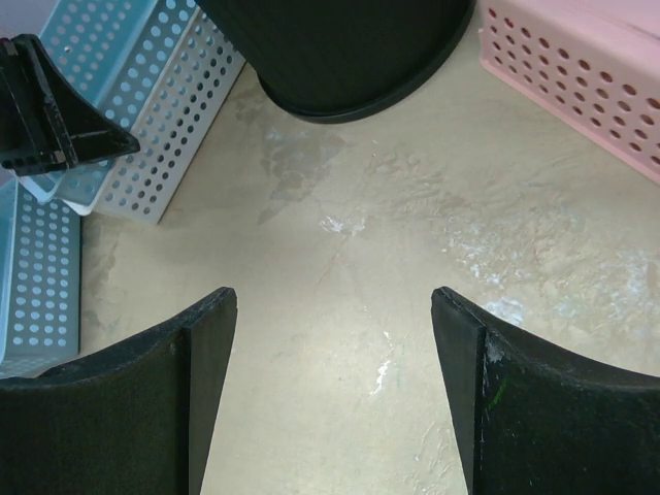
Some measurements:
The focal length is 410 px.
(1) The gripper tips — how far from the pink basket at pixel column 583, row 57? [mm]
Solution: 209
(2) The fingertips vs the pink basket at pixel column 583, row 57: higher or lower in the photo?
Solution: lower
